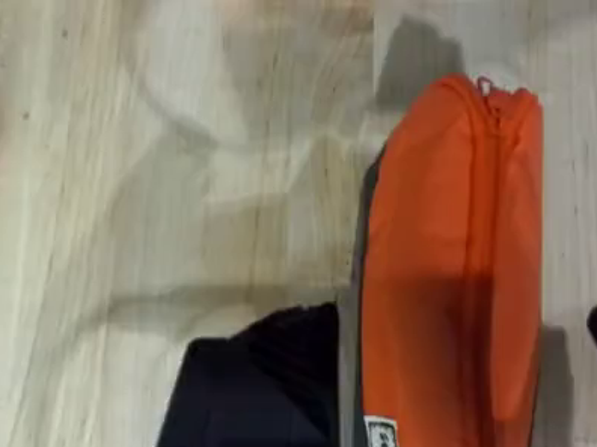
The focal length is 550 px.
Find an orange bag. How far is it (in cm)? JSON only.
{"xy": [451, 271], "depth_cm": 20.8}
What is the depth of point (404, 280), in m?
0.22
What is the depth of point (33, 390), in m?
0.28
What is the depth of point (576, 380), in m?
0.29
